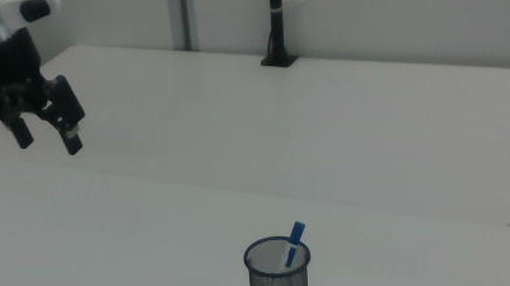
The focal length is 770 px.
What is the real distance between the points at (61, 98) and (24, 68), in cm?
5.5
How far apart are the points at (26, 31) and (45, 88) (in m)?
0.070
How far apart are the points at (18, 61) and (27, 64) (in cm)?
1.3
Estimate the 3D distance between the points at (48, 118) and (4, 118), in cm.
8.7
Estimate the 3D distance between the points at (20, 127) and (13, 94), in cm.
7.4
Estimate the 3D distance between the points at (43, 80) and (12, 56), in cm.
5.1
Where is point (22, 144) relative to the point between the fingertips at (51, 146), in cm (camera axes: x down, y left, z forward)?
-0.5, 4.1, 1.7
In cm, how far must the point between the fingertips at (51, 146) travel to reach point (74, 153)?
5.0
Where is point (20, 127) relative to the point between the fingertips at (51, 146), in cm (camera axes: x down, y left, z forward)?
-2.6, 4.2, 1.2
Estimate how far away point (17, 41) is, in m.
0.886
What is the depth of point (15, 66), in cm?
89.5
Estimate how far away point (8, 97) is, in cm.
94.4
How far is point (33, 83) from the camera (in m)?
0.915
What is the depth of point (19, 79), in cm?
90.4
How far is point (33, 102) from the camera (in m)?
0.932
